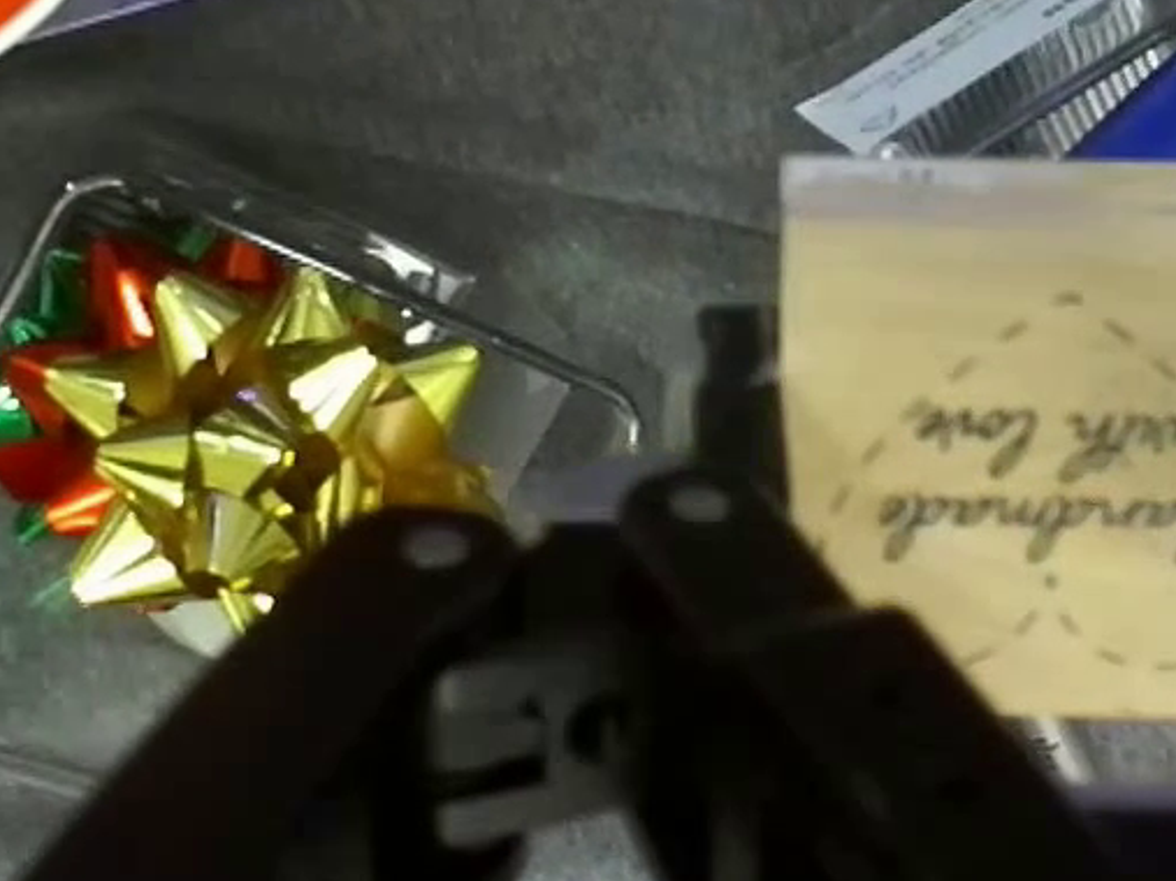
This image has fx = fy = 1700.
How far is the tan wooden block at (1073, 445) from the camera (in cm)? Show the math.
Actual size ≈ 5.6 cm
Opposite edges: (1067, 720), (1080, 162)
Size in pixels = √((1080 − 1067)² + (720 − 162)²) = 558 px
Depth = focal length × actual size / size in pixels = 1700 × 5.6 / 558 = 17.1 cm
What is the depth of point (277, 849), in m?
0.088
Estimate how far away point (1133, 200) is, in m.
0.166
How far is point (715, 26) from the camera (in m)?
0.352
